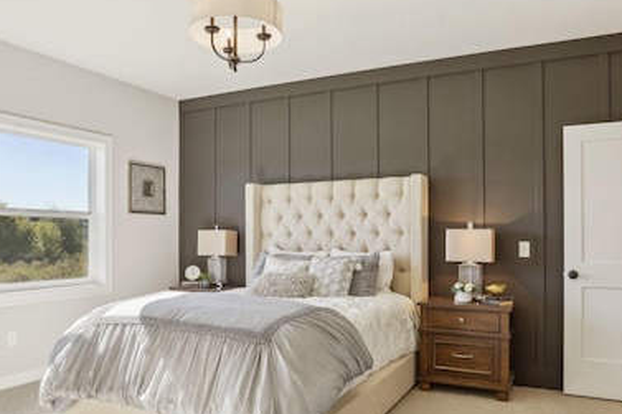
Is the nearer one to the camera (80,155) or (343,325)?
(343,325)

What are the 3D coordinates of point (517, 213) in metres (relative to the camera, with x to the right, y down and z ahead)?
(1.67, 0.06, 4.10)

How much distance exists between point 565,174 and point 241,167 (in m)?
3.09

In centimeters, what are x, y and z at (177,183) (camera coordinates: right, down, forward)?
(-151, -25, 578)

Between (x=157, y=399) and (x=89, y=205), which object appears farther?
(x=89, y=205)

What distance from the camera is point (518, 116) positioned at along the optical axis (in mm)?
4142

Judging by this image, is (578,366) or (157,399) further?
(578,366)

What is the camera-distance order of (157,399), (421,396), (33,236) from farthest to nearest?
(33,236), (421,396), (157,399)

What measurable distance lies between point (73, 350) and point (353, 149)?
9.57 ft

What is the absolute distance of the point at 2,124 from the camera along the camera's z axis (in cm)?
409

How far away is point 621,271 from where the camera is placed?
3.64 m

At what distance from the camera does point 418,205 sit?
421cm

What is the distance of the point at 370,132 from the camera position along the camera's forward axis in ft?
15.5

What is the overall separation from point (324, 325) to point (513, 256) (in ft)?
6.92

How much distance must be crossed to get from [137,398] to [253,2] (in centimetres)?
214

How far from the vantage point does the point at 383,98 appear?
4693mm

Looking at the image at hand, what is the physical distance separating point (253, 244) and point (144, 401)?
2465 millimetres

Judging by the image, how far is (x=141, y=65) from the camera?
4624mm

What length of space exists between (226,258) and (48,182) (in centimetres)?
184

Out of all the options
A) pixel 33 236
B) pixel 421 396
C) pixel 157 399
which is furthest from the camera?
pixel 33 236

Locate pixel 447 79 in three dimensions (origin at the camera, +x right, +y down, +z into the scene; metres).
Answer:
(1.18, -1.08, 4.42)

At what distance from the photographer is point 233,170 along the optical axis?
5.46 meters

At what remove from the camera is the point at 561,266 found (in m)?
3.93
